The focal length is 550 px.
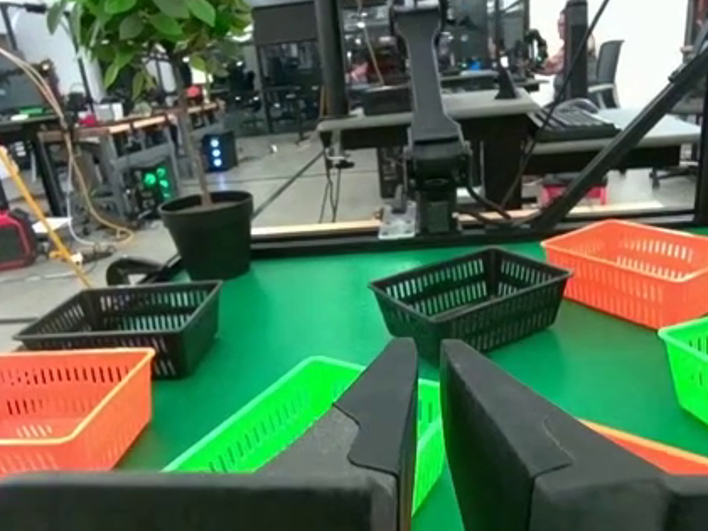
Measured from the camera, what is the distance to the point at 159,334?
46.2 centimetres

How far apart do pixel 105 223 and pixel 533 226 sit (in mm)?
3671

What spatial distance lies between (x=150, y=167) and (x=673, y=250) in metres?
4.101

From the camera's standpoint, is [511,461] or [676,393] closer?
[511,461]

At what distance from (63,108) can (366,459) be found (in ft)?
13.857

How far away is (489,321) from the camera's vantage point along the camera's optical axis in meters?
0.452

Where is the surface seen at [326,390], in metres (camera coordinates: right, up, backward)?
(-0.019, -0.086, -0.376)

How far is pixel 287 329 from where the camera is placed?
1.842 ft

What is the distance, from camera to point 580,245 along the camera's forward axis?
0.591 meters

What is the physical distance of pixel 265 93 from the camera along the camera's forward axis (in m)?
4.532

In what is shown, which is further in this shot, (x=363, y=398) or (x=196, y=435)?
(x=196, y=435)

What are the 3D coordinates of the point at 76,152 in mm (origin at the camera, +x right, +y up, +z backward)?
(-1891, 771, -3797)

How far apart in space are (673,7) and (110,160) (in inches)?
143.45

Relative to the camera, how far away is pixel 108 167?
384.0cm

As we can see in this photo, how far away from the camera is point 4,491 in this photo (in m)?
0.035

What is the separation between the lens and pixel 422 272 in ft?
1.785

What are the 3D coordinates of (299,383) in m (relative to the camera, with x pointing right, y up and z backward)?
(-0.037, -0.081, -0.375)

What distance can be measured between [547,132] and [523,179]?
0.334 ft

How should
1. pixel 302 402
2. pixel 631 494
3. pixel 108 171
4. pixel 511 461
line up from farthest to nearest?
pixel 108 171 → pixel 302 402 → pixel 511 461 → pixel 631 494

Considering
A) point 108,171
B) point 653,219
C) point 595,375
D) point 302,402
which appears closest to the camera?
point 302,402

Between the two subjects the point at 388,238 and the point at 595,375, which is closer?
the point at 595,375

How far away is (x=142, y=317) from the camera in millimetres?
572

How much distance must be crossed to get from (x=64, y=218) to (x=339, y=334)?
3868 mm
